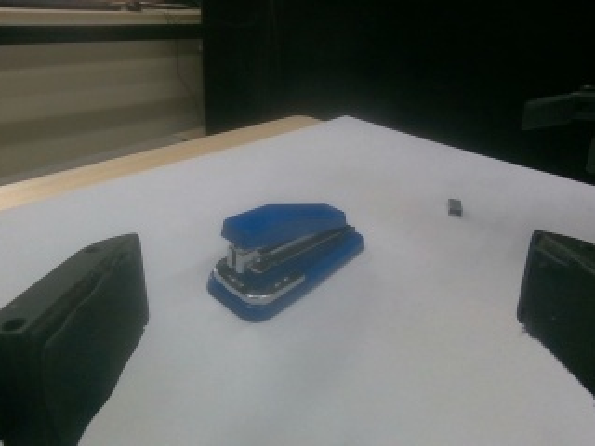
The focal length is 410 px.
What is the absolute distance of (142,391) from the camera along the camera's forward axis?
0.212 metres

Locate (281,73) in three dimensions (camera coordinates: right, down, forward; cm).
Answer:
(-4.7, -44.0, 118.6)

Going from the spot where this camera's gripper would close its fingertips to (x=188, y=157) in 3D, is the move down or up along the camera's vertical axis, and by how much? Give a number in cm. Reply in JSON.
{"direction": "up", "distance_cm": 9.7}

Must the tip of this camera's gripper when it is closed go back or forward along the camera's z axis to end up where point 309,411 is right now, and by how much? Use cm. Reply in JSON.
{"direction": "forward", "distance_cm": 9.7}

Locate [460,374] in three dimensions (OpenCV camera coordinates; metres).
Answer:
(0.097, 0.090, 0.240)

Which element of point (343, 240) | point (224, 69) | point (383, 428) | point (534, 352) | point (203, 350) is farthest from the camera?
point (224, 69)

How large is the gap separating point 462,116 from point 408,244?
0.557 meters

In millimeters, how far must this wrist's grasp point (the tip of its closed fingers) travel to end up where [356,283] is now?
200

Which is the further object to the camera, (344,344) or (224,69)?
(224,69)

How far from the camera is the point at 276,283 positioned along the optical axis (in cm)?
27.3

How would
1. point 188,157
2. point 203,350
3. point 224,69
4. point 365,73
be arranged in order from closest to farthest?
point 203,350 → point 188,157 → point 365,73 → point 224,69

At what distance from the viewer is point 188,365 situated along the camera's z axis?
0.229 meters

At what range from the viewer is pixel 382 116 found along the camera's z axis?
95.4 centimetres

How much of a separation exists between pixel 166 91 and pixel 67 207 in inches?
58.76

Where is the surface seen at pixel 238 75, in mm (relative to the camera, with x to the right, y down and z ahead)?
(-197, -497, 1352)

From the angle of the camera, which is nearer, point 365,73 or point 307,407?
point 307,407

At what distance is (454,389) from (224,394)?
0.130 metres

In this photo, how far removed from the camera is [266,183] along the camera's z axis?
0.449 m

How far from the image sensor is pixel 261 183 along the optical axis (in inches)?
17.63

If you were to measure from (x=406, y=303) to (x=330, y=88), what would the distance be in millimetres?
869

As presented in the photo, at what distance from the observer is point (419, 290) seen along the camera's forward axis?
1.003ft

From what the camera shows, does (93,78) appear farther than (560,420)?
Yes

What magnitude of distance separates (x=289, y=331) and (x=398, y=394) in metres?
0.075

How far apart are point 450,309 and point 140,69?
163.3cm

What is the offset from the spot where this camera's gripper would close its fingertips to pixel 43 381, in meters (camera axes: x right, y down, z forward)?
(-0.043, 0.015, -0.058)

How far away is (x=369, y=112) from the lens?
97.9 cm

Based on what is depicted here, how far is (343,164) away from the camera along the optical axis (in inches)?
20.24
